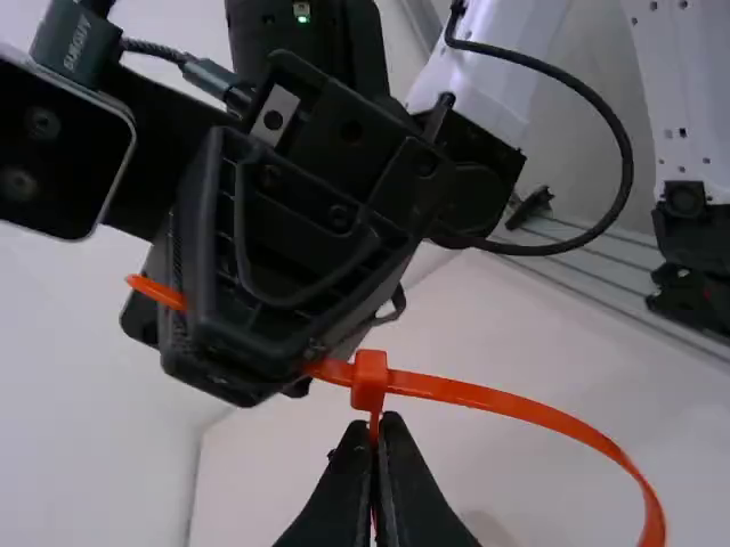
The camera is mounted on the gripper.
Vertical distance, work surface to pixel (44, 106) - 17.8 in
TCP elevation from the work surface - 13.9 in
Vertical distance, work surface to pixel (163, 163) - 16.7 in
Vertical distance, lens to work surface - 16.4 in
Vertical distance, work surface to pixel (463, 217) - 13.0 in
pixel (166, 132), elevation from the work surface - 17.0 in
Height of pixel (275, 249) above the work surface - 15.3 in
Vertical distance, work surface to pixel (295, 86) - 16.6 in
